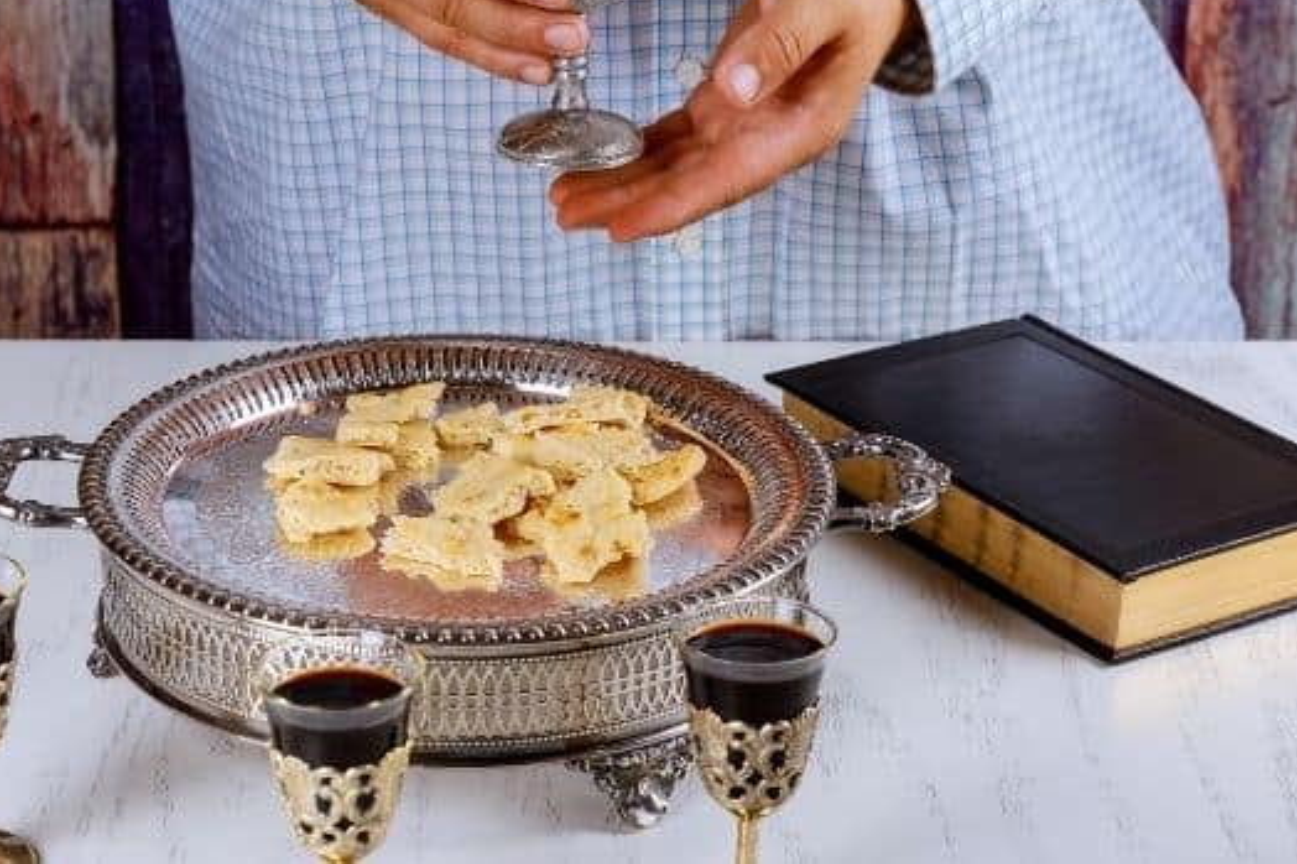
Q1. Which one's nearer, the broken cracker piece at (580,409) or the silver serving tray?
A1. silver serving tray

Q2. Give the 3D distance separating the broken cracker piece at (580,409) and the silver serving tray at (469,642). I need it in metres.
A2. 0.20

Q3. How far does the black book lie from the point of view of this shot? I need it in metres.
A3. 1.36

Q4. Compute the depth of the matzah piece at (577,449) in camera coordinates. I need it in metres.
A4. 1.33

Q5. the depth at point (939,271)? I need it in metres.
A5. 1.77

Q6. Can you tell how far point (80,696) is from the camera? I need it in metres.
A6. 1.29

